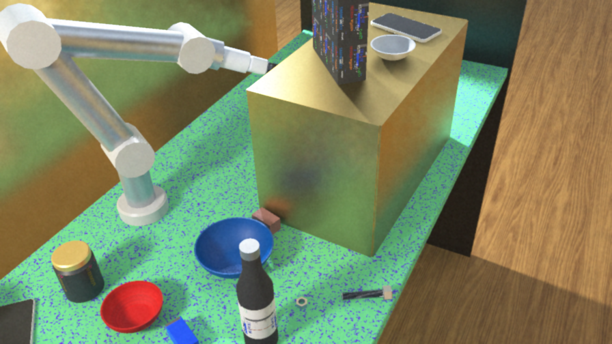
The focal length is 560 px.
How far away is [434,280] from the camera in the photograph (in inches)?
84.78

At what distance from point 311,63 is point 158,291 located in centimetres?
52.6

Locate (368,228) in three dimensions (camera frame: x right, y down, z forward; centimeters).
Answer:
(12.1, 11.0, 107.6)

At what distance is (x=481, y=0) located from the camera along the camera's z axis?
1.641 metres

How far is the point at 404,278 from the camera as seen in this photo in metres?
1.077

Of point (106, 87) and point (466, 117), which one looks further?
point (466, 117)

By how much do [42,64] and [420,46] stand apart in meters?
0.719

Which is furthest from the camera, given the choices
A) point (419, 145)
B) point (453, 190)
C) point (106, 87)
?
point (453, 190)

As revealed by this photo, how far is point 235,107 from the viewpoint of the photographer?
159.0 cm

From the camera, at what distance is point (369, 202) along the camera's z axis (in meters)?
1.034

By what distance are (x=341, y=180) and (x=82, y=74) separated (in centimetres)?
50.7

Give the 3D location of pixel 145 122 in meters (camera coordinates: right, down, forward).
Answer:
(-0.449, -0.139, 1.557)

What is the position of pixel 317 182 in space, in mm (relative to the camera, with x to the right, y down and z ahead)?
(22, 20, 1076)

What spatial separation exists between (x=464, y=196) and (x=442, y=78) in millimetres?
976

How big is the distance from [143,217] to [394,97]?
592 mm

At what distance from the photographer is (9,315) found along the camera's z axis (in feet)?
3.356

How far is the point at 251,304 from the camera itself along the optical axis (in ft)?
2.870

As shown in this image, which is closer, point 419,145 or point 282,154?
point 282,154

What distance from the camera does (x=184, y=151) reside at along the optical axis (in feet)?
4.680

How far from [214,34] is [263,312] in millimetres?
1091

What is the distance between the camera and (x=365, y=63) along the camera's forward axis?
102.4 centimetres

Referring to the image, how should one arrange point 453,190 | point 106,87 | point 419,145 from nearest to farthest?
1. point 419,145
2. point 106,87
3. point 453,190

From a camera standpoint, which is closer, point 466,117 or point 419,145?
point 419,145
